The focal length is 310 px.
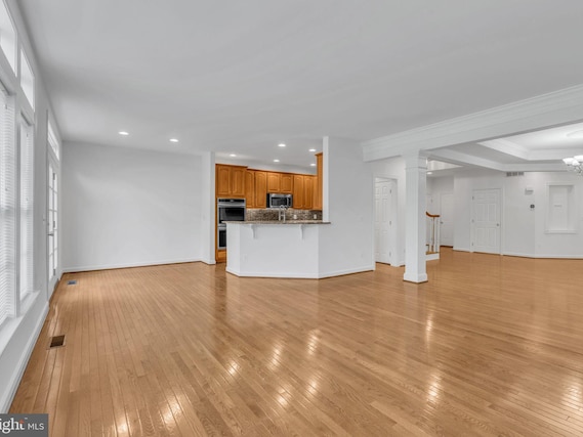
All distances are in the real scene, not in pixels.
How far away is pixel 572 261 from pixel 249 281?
8403mm

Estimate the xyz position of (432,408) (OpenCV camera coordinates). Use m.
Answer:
(0.90, 1.21, 1.91)

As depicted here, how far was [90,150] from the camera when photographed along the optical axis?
684 centimetres

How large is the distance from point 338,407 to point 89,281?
5.49 m

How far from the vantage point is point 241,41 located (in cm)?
270

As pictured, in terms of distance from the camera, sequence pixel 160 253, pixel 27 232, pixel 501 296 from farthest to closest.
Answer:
pixel 160 253, pixel 501 296, pixel 27 232

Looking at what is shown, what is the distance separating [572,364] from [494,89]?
2.95 meters

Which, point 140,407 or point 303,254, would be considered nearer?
point 140,407

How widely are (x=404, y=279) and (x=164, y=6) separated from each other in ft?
17.3

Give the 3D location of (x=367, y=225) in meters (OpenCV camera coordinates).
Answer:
(1.63, 0.16, 6.54)

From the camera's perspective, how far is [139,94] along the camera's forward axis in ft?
13.1

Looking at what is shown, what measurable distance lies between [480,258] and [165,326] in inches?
323

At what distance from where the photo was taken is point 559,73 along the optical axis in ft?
10.2

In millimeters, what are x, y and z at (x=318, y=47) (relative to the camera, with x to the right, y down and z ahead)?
(243, -1529, 2750)

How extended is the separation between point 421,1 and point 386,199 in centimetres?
554

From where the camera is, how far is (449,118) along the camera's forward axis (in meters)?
4.65

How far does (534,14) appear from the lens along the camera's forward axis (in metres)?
2.23

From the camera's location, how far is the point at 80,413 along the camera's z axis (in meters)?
1.97

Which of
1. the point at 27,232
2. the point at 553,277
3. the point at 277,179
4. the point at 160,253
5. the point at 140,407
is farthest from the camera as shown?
the point at 277,179

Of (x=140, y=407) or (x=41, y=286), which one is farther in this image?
(x=41, y=286)

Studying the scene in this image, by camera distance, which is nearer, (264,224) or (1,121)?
(1,121)

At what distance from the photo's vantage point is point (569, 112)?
11.6ft

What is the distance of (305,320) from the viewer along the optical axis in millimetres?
3576
